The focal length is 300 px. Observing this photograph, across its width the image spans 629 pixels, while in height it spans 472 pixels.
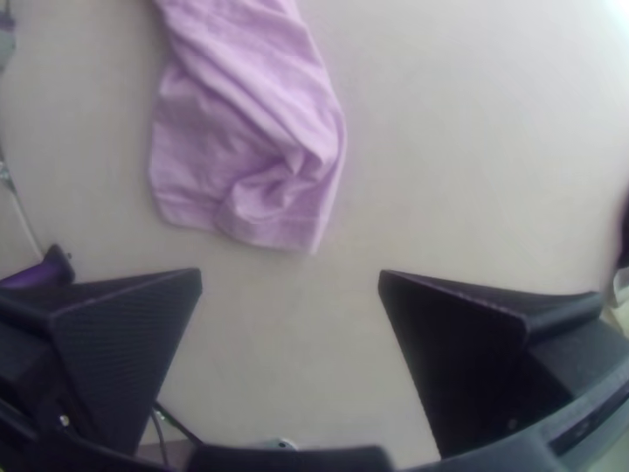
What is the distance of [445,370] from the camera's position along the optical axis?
7.1 centimetres

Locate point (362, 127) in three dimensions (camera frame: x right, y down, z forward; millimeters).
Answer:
(32, -71, 187)

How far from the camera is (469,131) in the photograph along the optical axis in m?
0.182

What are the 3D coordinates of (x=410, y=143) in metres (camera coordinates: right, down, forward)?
(0.065, -0.060, 0.188)

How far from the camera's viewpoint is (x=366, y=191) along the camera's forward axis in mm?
199

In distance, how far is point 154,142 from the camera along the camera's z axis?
0.199 metres

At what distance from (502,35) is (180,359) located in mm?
397

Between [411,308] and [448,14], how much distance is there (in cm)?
20.5

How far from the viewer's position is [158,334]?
7.6cm

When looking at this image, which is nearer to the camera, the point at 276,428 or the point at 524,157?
the point at 524,157

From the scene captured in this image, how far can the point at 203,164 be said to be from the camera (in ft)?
0.660

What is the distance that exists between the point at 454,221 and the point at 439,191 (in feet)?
0.082

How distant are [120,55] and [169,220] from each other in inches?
6.02

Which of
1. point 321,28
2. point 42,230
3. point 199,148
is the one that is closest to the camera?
point 321,28

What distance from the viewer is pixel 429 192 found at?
195mm

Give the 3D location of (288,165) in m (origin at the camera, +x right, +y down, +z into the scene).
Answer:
(-0.017, -0.047, 0.195)

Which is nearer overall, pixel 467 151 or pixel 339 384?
pixel 467 151

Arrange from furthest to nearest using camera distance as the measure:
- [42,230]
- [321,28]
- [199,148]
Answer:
[42,230]
[199,148]
[321,28]

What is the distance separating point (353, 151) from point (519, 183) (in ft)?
0.435

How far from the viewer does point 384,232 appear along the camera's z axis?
205mm

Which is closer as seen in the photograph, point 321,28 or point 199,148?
point 321,28

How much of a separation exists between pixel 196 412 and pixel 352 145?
0.311 metres

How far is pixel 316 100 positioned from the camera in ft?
0.564
